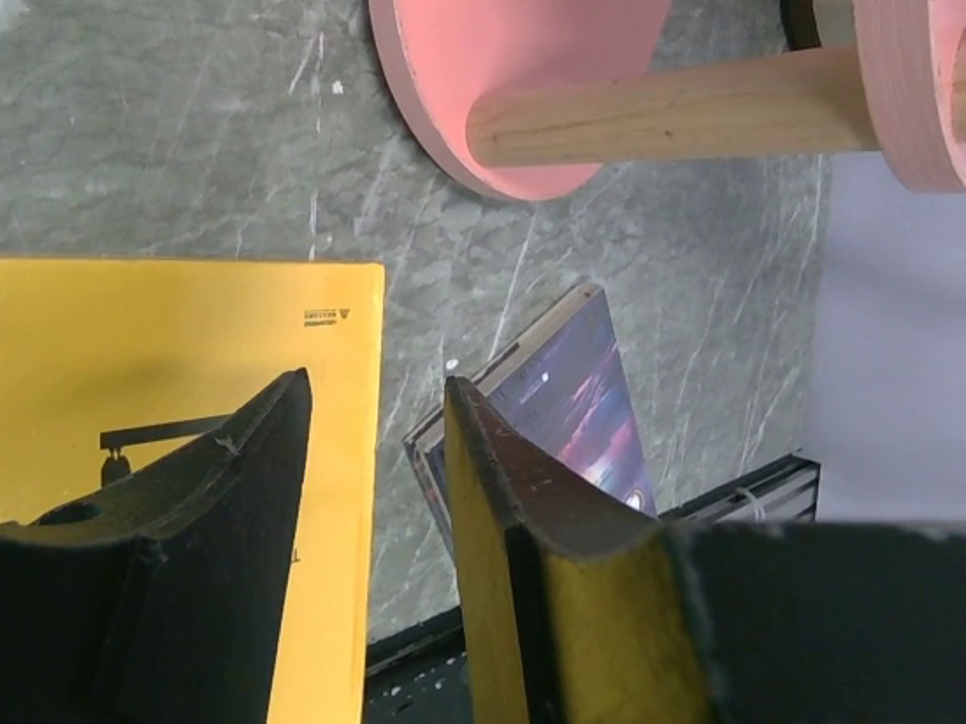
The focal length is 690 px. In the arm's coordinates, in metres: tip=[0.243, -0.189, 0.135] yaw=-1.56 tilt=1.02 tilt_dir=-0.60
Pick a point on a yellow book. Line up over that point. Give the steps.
Yellow book: pixel (97, 347)
Spot straight below the gripper: (163, 333)
Offset right in the image ≈ -0.021 m
Offset up in the image ≈ -0.003 m
Image right, in the arm's axes = (cos(yaw), sin(yaw)) = (cos(-1.56), sin(-1.56)) = (0.011, -1.000)
Image up, in the arm's axes = (-sin(yaw), cos(yaw)) = (1.000, 0.011)
Move = offset right * image right + offset up * image up = -0.021 * (0.011, -1.000) + (-0.003) * (1.000, 0.011) = (-0.003, 0.021) m
Goal = tip + move = (0.243, -0.189) + (-0.003, 0.021) = (0.240, -0.168) m
Length of the move = sqrt((-0.003)^2 + 0.021^2) = 0.021 m
Lined up to begin with (within 0.02 m)? 0.021 >= 0.02, so no
